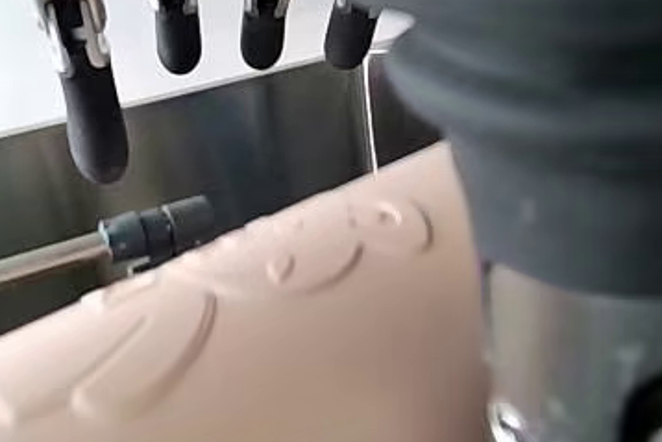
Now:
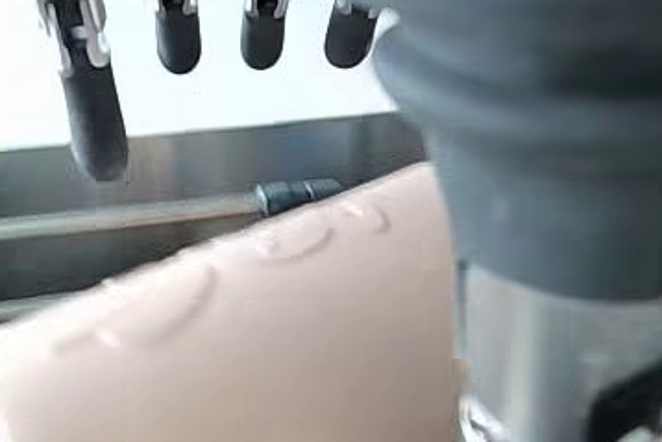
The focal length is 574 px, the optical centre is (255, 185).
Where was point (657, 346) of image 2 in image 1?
on the gripper
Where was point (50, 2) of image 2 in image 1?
on the gripper
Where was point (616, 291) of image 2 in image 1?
on the gripper
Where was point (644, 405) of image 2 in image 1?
on the gripper
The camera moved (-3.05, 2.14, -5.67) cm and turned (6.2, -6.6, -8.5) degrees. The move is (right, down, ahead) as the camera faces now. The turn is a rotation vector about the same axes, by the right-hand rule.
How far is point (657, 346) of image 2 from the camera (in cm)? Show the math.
In image 1: it moves with the camera, so can't triangulate
Depth ≈ 6.4 cm
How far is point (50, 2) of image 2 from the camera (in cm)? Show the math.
In image 1: it moves with the camera, so can't triangulate
Depth ≈ 11.8 cm
